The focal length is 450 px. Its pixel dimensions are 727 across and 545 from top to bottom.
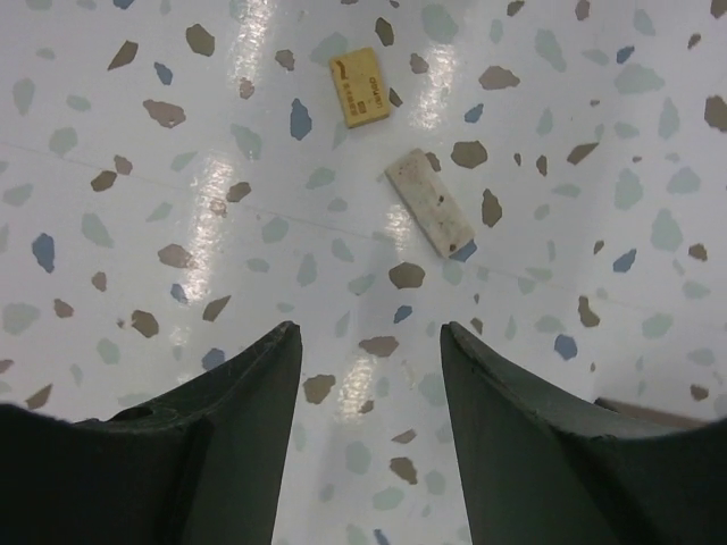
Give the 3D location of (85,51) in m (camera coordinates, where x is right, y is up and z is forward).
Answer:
(-0.140, 0.111, 0.215)

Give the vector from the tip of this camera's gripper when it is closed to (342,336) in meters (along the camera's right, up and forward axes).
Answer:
(-0.015, -0.013, 0.092)

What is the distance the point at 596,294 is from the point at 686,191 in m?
0.074

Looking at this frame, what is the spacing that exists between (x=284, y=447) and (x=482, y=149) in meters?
0.177

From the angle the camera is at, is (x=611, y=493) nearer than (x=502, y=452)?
Yes

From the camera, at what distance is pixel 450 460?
254mm

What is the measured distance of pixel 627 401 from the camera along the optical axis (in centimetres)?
25.6

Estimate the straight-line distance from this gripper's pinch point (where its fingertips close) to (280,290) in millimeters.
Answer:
99

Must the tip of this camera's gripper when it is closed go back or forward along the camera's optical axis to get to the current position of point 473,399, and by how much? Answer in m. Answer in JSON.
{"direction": "back", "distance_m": 0.043}

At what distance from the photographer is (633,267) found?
0.246 meters

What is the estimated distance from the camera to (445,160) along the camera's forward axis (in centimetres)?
23.2

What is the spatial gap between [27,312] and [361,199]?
0.600 ft

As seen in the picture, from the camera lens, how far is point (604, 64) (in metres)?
0.231

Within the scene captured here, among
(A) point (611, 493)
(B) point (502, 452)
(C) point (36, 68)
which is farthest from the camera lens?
(C) point (36, 68)

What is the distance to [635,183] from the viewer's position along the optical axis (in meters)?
0.240

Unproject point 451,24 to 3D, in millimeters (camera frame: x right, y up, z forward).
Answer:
(40, 129, 224)

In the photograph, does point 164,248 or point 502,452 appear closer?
point 502,452

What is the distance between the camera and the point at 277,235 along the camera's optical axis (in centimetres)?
23.2

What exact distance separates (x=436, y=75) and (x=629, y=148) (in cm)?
11.1

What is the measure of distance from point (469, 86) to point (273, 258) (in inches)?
5.29

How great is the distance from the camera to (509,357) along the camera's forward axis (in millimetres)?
248

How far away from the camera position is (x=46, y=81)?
215mm

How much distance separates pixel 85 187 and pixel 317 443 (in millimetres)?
180

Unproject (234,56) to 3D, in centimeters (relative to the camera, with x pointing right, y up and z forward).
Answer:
(-6.8, 11.1, 21.9)

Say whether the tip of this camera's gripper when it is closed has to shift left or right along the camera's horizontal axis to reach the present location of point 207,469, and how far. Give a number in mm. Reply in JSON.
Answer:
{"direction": "left", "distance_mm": 25}

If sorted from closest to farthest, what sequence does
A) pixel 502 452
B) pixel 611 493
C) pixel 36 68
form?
1. pixel 611 493
2. pixel 502 452
3. pixel 36 68

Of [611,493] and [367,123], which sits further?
[367,123]
